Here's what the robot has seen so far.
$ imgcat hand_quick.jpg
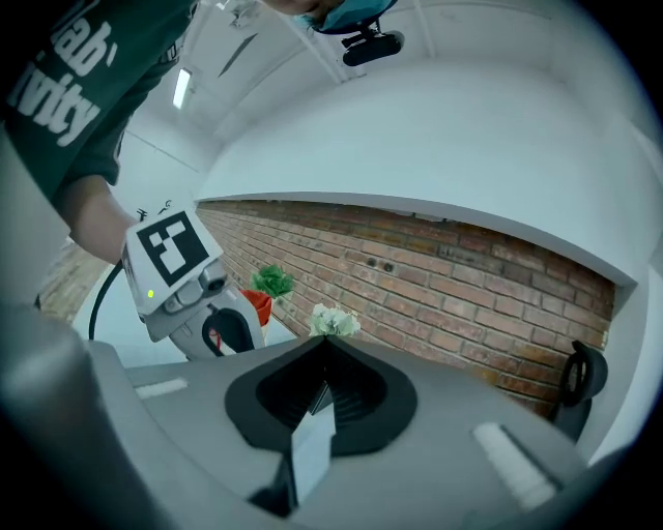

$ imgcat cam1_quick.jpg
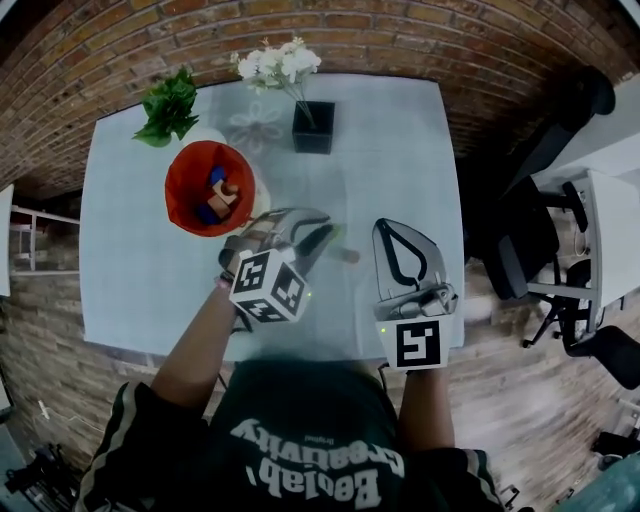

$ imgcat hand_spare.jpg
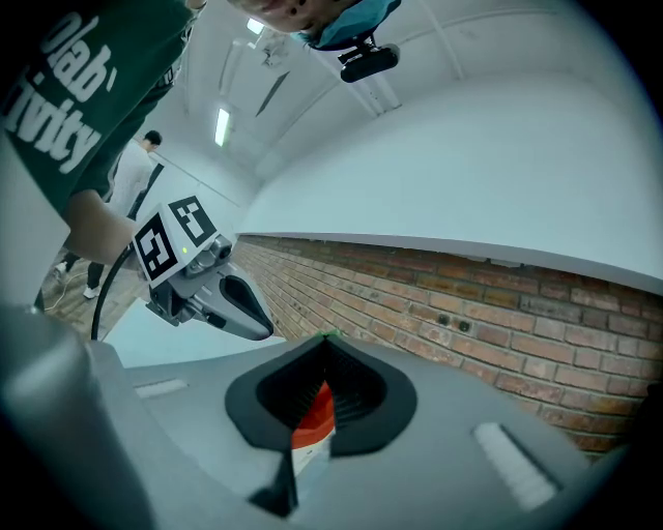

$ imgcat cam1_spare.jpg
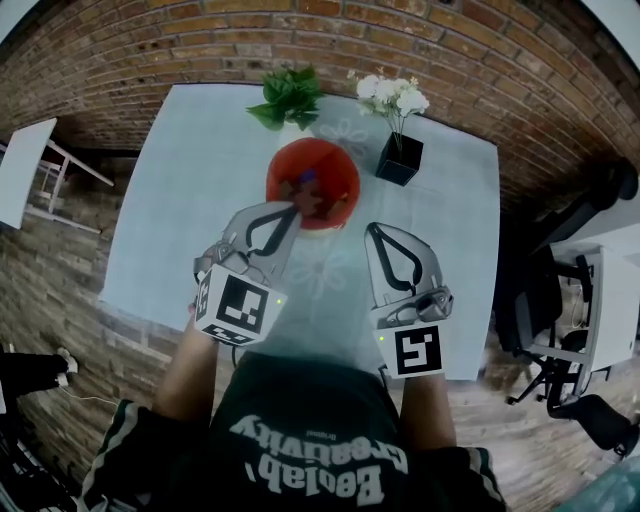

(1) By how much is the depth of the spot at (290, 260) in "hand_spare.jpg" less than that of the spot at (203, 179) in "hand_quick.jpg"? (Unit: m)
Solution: 1.653
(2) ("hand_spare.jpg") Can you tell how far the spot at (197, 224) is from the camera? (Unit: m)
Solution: 0.139
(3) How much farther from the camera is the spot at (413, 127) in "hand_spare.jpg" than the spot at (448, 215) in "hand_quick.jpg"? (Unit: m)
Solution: 0.287
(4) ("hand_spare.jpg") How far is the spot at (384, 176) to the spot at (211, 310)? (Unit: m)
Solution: 0.864
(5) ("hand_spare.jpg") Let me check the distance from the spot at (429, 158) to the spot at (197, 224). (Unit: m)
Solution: 0.846
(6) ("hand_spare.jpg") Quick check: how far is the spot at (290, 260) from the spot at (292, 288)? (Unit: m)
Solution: 0.281
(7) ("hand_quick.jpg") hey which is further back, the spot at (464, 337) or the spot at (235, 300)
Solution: spot at (464, 337)
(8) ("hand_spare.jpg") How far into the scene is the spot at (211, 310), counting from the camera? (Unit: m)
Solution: 0.142
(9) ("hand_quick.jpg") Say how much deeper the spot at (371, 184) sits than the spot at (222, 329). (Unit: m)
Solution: 0.384
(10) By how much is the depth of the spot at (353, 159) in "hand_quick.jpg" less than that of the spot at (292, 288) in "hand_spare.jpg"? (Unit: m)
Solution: 0.456
